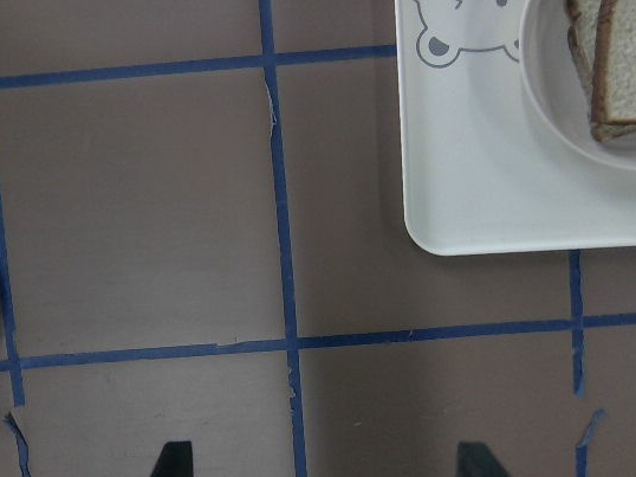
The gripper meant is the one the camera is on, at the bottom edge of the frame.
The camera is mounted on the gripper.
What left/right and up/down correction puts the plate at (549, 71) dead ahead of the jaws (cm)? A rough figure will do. Right by 21cm, up by 19cm
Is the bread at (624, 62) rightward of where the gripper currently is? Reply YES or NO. YES
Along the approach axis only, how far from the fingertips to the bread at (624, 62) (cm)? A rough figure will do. Roughly 28cm
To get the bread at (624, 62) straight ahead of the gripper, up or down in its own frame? Up
